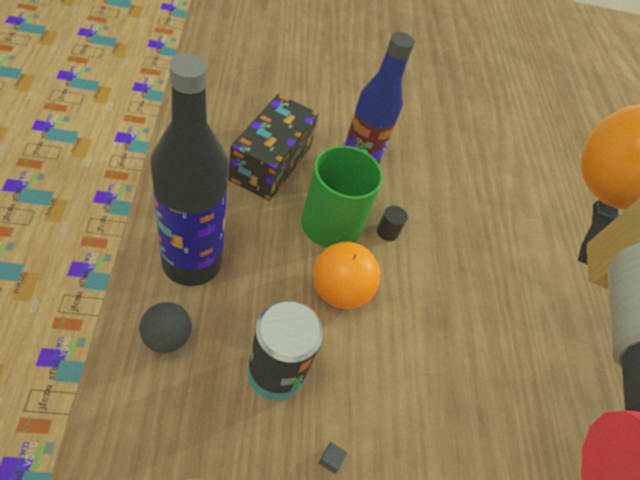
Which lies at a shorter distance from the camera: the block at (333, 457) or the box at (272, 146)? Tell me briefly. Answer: The block, it seems.
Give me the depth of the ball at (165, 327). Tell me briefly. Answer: Looks like 56.3 cm.
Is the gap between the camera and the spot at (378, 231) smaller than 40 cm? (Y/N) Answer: N.
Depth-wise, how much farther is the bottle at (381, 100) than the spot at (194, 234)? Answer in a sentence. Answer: That's about 11.9 cm.
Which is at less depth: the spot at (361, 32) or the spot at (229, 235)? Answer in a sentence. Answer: The spot at (229, 235) is in front.
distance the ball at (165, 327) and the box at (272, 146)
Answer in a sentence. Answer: That's roughly 28.7 cm.
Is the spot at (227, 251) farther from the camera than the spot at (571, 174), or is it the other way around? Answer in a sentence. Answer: The spot at (571, 174) is further away.
